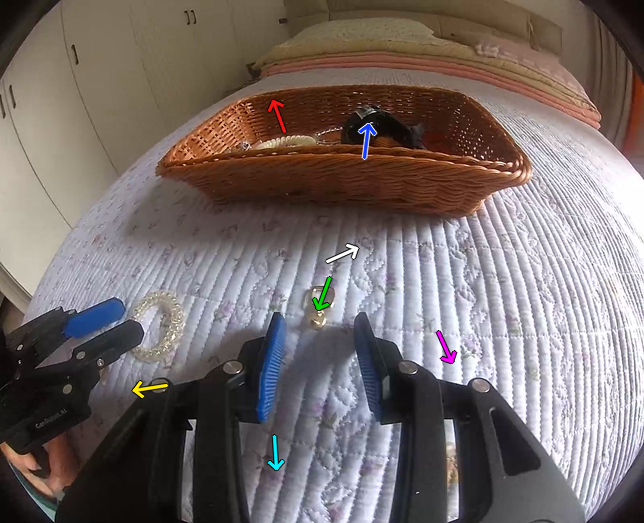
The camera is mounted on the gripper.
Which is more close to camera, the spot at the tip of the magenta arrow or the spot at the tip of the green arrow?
The spot at the tip of the magenta arrow is the nearer one.
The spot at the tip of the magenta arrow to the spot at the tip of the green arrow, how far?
I get 3.1 inches.
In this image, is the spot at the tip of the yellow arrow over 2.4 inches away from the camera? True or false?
true
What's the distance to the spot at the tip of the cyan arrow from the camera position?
Roughly 3.3 inches from the viewpoint.
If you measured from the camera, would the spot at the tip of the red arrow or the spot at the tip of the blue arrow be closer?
The spot at the tip of the blue arrow sits closer.
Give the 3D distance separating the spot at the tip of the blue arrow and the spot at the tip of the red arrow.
Looks like 6.2 inches.
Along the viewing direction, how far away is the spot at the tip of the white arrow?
It's about 6.3 inches away.
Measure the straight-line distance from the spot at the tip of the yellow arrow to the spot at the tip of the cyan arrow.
It's about 4.2 inches.
